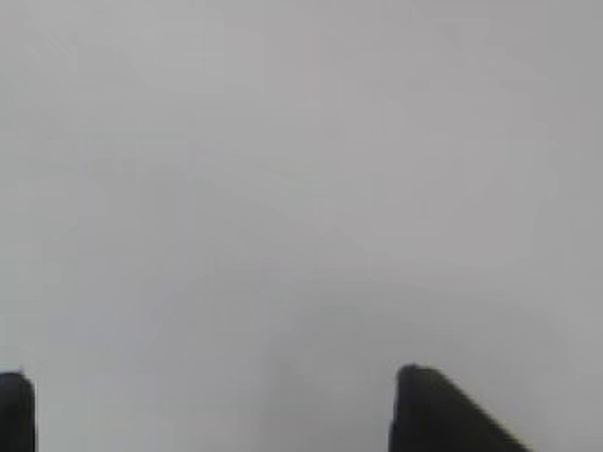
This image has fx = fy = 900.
Prompt: Camera distance of point 589,79 in cm?
Response: 35.1 cm

Prompt: If you stretched a string from point 535,430 straight to point 177,430, how long would it be in cm?
Response: 14.0 cm

Prompt: Point 79,394 is how far from the camera in cm?
Response: 35.6 cm

